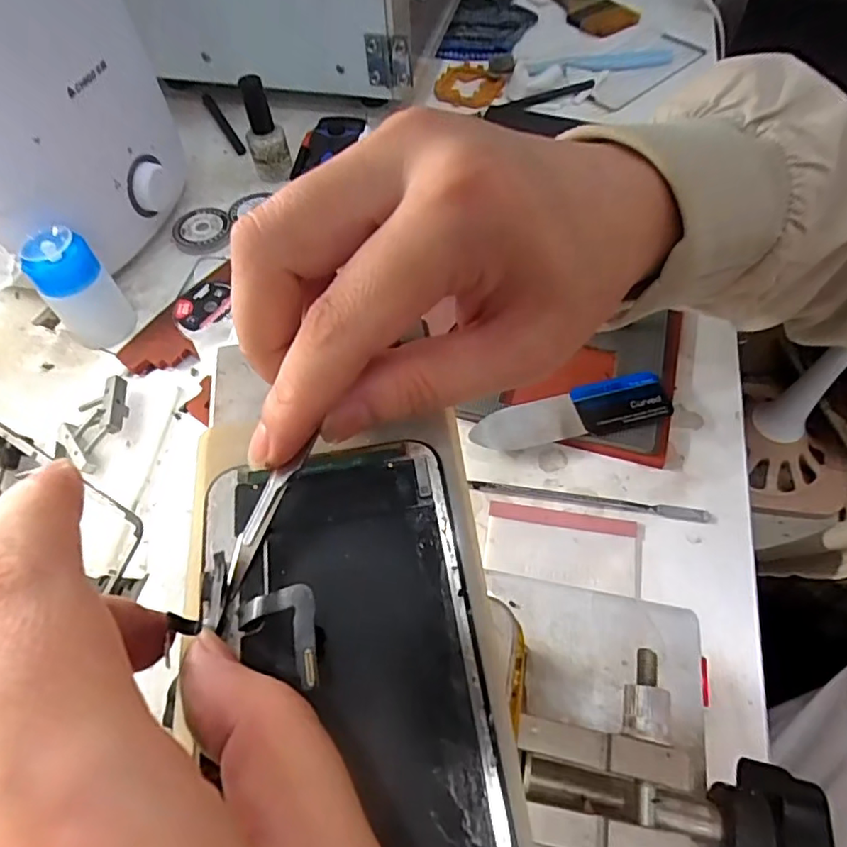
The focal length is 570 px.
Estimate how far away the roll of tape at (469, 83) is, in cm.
55.8
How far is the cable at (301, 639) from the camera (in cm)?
13.3
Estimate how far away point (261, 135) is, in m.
0.45
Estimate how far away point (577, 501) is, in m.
0.32
